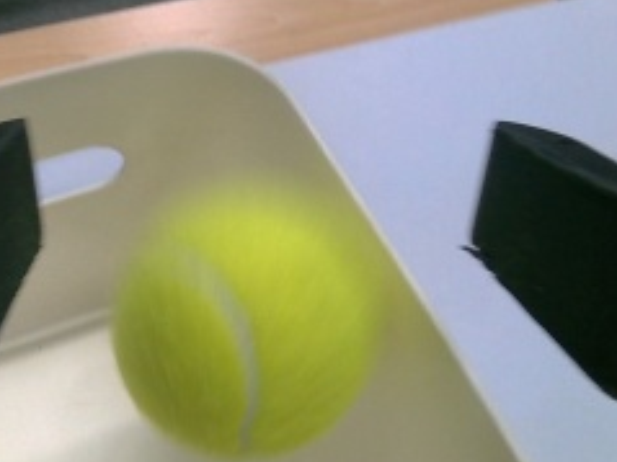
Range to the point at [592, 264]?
roughly 3.4 in

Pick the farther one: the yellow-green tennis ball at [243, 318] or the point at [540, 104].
the point at [540, 104]

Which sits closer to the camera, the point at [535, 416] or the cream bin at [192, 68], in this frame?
the cream bin at [192, 68]

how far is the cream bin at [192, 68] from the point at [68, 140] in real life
roughly 1.9 in

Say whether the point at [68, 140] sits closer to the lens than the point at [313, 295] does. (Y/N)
N

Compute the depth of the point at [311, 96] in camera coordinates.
roughly 14.0 in

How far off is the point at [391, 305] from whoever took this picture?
roughly 5.7 in

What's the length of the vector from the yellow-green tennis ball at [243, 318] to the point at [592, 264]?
roughly 3.1 in

